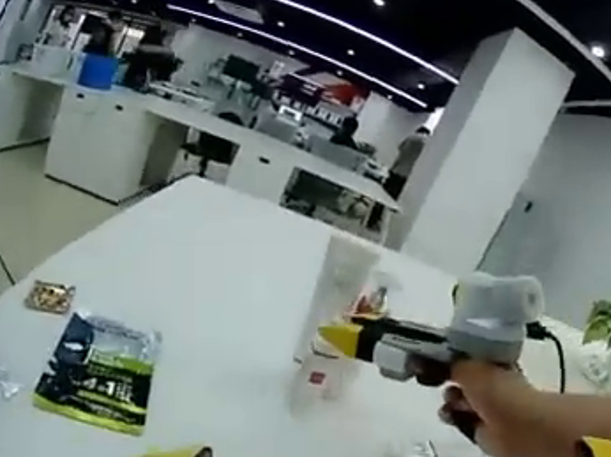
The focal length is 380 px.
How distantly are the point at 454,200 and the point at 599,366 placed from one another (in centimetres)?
210.6

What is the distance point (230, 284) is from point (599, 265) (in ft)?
9.256

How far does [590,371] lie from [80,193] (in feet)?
10.061

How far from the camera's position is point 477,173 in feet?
8.770

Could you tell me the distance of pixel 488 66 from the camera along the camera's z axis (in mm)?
2524

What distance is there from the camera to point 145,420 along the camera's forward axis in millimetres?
292

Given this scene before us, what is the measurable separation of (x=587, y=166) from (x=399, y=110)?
9.109 feet

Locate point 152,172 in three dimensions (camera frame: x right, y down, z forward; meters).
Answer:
(-1.297, -0.495, 2.939)

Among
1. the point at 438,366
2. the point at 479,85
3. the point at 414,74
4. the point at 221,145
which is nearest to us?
the point at 438,366

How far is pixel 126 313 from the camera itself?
16.96 inches

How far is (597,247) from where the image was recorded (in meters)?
2.256

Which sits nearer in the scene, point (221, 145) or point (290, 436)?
point (290, 436)

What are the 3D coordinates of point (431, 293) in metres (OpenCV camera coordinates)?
(0.344, 0.178, 0.970)

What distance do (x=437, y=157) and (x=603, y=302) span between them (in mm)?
2124

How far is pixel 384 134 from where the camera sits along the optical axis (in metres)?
4.985

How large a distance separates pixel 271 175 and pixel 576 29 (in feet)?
8.460

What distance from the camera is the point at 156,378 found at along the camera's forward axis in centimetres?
35.1

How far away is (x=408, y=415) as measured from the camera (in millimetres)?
430

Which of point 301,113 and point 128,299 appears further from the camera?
point 301,113

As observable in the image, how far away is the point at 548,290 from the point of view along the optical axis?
2.614 metres

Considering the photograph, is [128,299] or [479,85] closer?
[128,299]

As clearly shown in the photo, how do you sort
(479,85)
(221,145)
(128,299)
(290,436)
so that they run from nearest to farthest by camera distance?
(290,436)
(128,299)
(479,85)
(221,145)

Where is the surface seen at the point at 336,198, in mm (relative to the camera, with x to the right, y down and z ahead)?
(285, -282, 3509)
